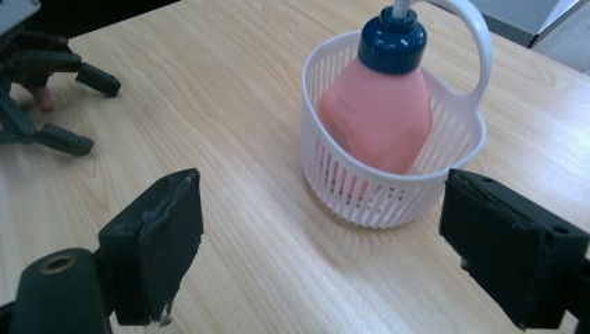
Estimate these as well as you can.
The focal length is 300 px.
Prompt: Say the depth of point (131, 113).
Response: 12.9 inches

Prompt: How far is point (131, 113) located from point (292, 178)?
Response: 7.8 inches

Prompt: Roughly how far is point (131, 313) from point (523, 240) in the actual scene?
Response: 3.4 inches

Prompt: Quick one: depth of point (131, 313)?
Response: 2.5 inches

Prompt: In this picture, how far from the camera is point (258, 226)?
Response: 9.7 inches

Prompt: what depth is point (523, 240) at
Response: 2.6 inches

